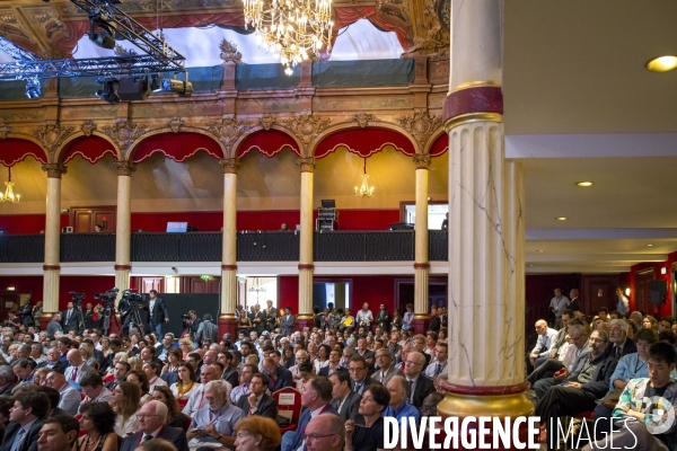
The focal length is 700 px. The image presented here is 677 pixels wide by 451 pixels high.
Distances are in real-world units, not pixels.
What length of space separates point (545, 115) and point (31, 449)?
13.6 ft

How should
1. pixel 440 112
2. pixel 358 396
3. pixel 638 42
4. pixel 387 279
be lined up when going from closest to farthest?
1. pixel 638 42
2. pixel 358 396
3. pixel 440 112
4. pixel 387 279

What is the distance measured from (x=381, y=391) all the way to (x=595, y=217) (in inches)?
238

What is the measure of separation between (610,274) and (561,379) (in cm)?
1950

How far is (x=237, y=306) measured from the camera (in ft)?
63.6

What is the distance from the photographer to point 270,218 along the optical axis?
21.5m

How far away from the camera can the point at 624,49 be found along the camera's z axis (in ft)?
11.3

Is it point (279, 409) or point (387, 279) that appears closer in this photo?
point (279, 409)

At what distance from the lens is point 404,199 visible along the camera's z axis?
69.3 ft

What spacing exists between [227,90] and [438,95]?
529 centimetres

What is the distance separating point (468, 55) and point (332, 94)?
43.5 feet

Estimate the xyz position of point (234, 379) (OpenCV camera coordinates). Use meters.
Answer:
(-1.15, 1.70, 7.71)

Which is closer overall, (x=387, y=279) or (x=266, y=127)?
(x=266, y=127)

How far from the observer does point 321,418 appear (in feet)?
12.0

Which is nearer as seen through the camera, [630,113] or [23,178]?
[630,113]

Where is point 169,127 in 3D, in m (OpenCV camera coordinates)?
(-4.37, -2.53, 18.09)

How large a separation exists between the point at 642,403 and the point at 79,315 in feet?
47.6

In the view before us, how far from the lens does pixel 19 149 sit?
744 inches

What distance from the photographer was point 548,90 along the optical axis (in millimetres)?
4094

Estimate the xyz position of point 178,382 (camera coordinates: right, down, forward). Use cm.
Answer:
(-169, 166, 738)

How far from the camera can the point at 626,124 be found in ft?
15.8

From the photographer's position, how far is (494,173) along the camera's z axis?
14.1 ft

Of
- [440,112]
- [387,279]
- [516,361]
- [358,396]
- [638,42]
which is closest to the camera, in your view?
[638,42]
